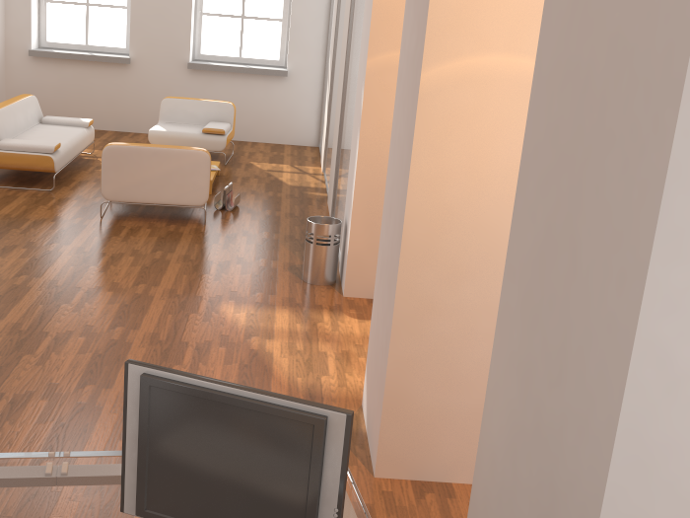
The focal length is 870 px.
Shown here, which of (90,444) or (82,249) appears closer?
(90,444)

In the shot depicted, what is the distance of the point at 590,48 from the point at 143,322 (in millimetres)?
4156

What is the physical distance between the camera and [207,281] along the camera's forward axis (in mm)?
6074

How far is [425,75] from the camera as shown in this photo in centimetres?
332

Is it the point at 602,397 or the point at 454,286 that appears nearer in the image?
the point at 602,397

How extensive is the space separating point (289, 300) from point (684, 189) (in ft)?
15.7

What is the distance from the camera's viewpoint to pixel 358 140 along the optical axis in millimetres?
5798

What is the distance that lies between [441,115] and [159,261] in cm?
354

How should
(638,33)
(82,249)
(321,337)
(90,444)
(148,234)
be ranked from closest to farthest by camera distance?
(638,33), (90,444), (321,337), (82,249), (148,234)

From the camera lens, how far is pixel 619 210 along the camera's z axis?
132 centimetres

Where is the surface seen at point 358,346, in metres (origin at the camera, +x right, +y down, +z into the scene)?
(0.08, 0.52, 5.21)

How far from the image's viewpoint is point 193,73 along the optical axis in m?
11.6

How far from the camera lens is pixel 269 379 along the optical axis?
4.65 m

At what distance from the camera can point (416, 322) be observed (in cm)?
361

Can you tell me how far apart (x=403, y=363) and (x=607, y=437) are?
2.36 m

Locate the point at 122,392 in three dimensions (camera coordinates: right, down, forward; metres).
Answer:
(-1.11, 0.66, 4.33)

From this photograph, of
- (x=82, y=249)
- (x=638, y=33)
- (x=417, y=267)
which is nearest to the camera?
(x=638, y=33)

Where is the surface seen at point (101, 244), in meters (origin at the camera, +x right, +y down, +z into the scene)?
(-1.89, -0.11, 6.68)

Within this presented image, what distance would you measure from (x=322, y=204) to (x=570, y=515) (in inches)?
288

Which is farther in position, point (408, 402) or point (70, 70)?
point (70, 70)

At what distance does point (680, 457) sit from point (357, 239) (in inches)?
184

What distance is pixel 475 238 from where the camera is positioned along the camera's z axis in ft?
11.6

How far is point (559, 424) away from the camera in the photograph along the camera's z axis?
4.99 feet
